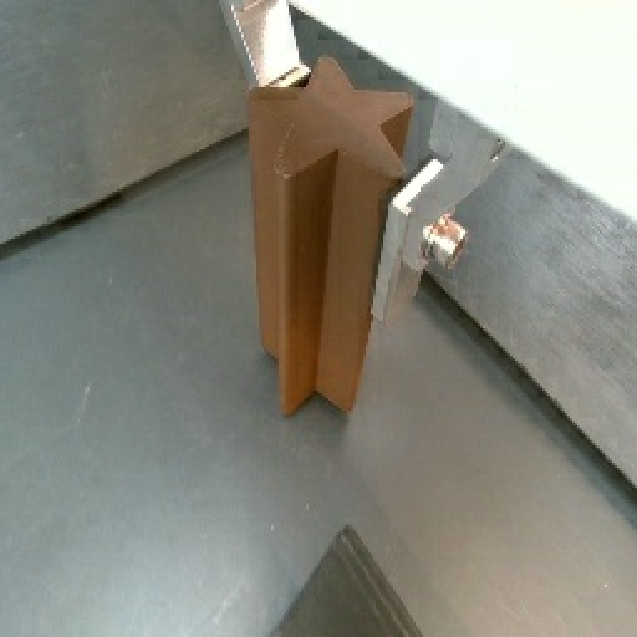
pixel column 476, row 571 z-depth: 0.162 metres
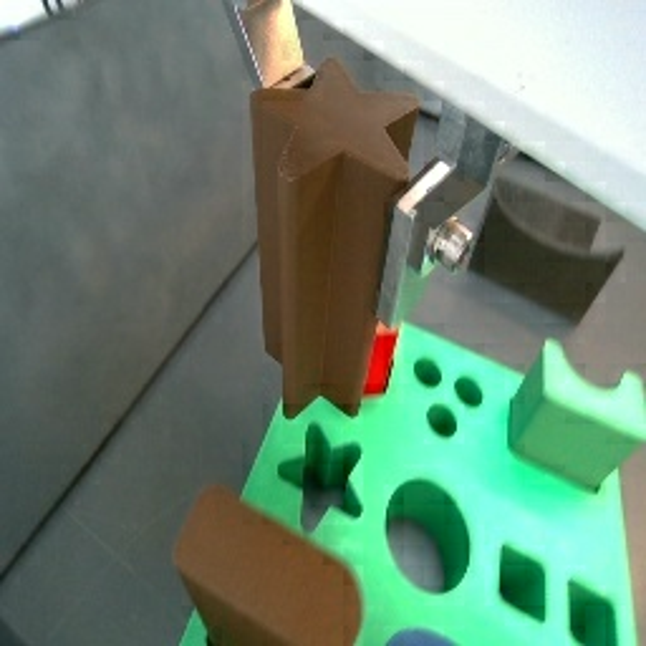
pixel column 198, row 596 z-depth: 0.136 metres
